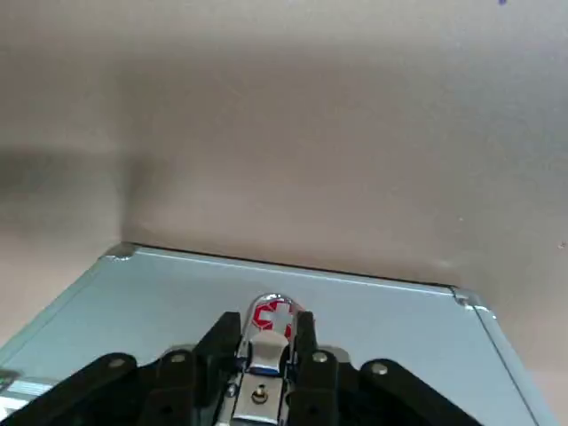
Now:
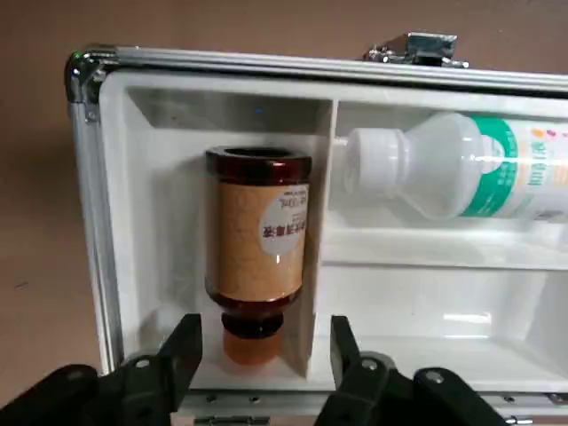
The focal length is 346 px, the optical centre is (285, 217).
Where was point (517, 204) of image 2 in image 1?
out of view
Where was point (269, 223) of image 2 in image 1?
out of view
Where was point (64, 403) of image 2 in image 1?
on the gripper
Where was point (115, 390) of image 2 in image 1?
on the gripper
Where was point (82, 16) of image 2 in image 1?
[39, 186]
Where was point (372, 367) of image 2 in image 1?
on the gripper
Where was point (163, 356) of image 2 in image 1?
on the gripper
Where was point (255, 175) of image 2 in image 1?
out of view
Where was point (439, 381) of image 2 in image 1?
on the gripper
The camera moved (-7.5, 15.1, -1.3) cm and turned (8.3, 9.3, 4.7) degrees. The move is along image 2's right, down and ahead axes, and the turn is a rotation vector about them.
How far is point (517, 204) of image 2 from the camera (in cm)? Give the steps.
In image 1: out of view, so can't triangulate
Depth by eye ≈ 13.6 cm
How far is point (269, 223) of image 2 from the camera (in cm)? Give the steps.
In image 1: out of view, so can't triangulate
Depth by eye ≈ 13.3 cm
